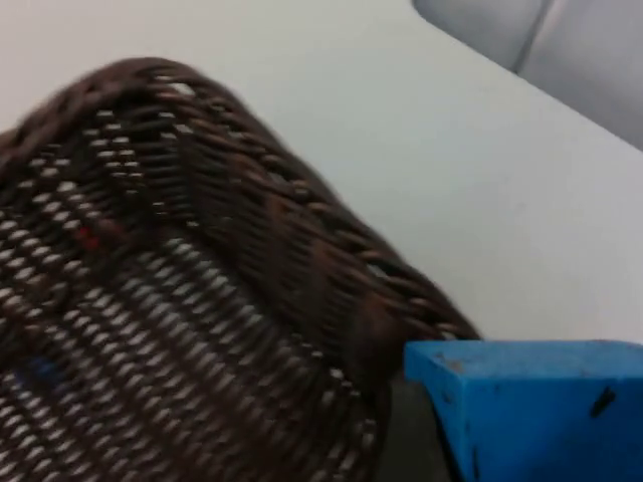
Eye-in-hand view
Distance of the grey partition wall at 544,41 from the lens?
About 52.3 centimetres from the camera.
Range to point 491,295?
44.5 centimetres from the camera.
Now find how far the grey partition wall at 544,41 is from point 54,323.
approx 44.3 centimetres
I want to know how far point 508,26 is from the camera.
Point 508,26 sits about 53.4 centimetres away.
